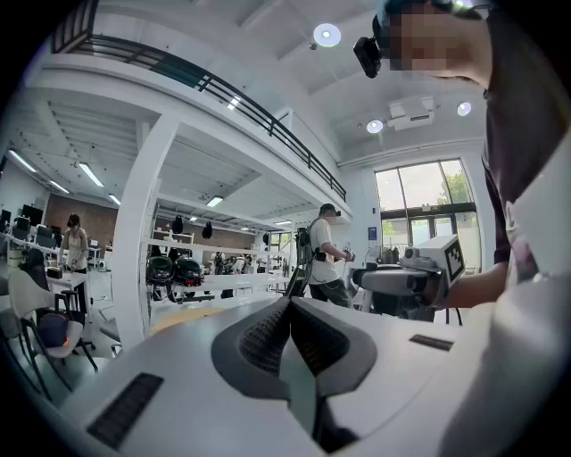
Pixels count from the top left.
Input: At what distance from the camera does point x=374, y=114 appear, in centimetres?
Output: The camera is 302.7 centimetres from point x=374, y=114.
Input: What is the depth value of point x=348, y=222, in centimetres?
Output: 444.1 centimetres or so.
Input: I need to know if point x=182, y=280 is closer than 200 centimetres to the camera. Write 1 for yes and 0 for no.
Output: 1
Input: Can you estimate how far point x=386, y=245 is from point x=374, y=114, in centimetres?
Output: About 423.6 centimetres apart.
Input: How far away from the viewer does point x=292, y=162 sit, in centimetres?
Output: It's 218.0 centimetres away.
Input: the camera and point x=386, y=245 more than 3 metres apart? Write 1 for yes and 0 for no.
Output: 1
